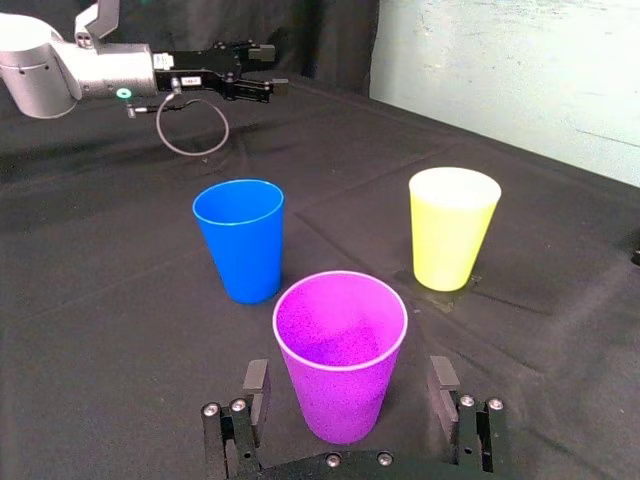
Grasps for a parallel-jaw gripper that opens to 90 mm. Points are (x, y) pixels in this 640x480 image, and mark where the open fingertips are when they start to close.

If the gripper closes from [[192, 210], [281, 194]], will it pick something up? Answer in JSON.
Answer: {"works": false, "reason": "misses"}

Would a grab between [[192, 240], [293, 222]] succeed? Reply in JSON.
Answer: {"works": true}

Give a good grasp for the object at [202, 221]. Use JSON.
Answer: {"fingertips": [[186, 243], [300, 224]]}

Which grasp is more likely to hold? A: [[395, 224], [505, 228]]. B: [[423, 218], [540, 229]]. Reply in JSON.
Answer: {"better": "A", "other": "finger_hits_object"}

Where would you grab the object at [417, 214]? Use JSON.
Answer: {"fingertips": [[392, 214], [505, 232]]}

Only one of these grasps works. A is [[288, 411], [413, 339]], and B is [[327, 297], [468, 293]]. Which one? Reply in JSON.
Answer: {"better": "A", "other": "slips"}

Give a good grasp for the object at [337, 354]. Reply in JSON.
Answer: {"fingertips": [[258, 353], [423, 354]]}

